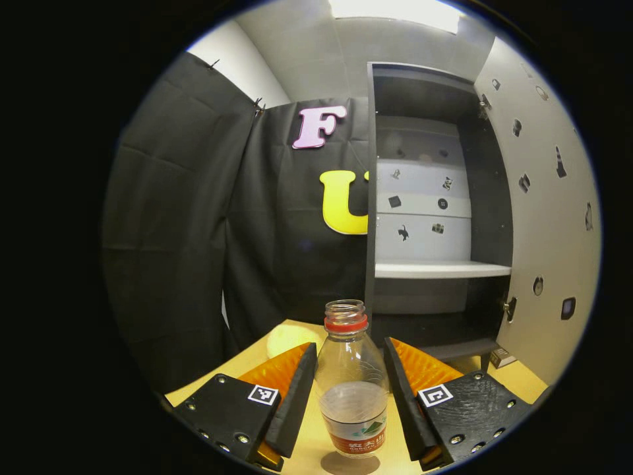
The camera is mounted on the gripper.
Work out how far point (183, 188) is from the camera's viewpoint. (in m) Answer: about 0.912 m
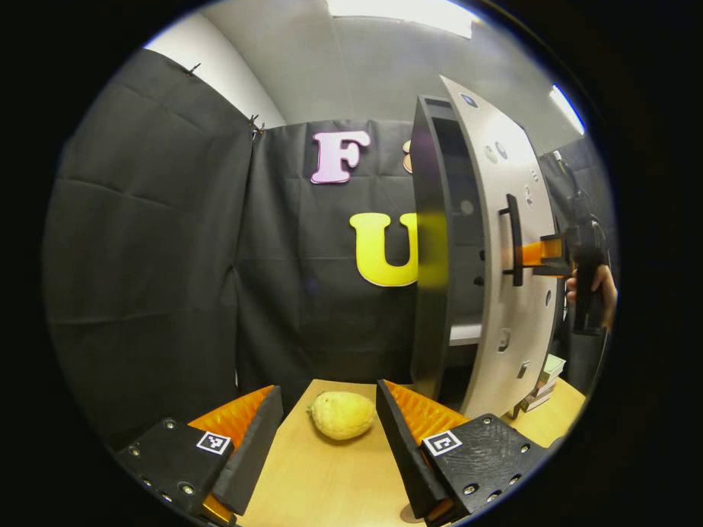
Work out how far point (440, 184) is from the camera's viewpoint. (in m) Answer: about 0.537 m
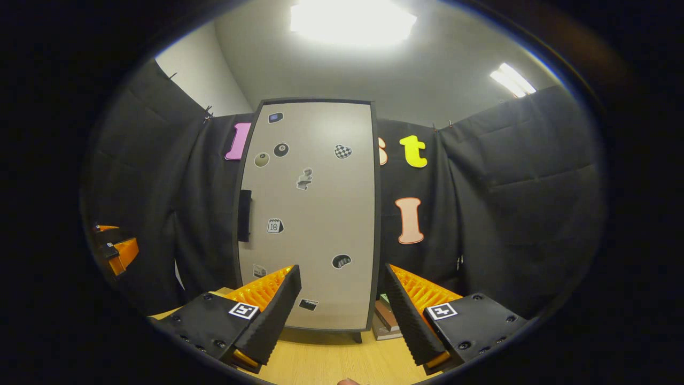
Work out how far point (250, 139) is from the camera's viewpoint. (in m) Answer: about 0.438 m
